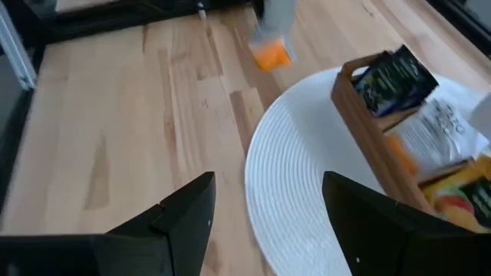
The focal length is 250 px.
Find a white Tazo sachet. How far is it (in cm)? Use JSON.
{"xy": [433, 139], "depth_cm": 27.0}
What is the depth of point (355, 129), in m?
0.323
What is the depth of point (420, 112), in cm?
28.0
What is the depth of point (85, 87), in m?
0.416
